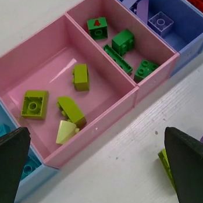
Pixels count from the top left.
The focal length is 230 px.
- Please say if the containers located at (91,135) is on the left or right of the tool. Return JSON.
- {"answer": "left"}
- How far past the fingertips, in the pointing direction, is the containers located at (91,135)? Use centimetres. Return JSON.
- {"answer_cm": 8.4}
